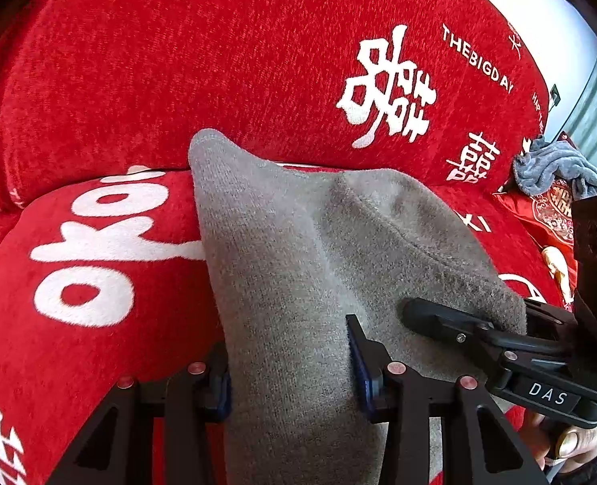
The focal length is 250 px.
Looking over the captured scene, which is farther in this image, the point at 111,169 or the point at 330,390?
the point at 111,169

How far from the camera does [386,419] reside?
6.1 cm

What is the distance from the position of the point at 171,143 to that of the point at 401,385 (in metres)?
0.310

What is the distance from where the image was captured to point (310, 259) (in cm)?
12.7

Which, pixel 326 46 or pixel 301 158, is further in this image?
pixel 301 158

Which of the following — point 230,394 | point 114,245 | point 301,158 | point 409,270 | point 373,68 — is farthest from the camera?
point 301,158

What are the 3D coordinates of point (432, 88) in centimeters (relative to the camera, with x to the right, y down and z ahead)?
(22.3, -26.2, 31.2)

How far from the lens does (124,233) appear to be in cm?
20.4

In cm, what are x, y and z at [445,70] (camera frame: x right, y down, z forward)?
(25.7, -30.8, 30.1)

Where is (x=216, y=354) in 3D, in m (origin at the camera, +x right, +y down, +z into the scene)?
(-0.030, 0.041, 0.081)

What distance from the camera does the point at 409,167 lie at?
0.409 metres

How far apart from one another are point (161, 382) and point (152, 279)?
138mm

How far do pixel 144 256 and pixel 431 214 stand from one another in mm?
241

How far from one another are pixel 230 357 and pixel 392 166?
16.19 inches

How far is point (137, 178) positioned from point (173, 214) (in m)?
0.105

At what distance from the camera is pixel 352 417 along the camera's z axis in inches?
2.70

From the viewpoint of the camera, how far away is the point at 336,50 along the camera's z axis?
0.759ft

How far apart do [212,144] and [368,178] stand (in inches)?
5.26

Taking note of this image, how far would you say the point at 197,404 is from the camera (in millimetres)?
58

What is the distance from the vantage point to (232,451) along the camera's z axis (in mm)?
58

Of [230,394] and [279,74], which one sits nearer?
[230,394]

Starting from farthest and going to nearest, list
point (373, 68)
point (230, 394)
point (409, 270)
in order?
point (373, 68), point (409, 270), point (230, 394)

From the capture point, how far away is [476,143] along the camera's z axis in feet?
1.381
